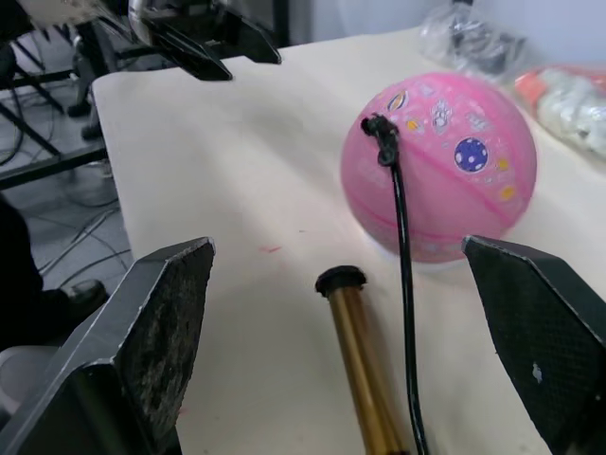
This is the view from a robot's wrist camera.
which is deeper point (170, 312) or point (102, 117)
point (102, 117)
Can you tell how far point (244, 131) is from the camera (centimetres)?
54.4 centimeters
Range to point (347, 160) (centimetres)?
32.9 centimeters
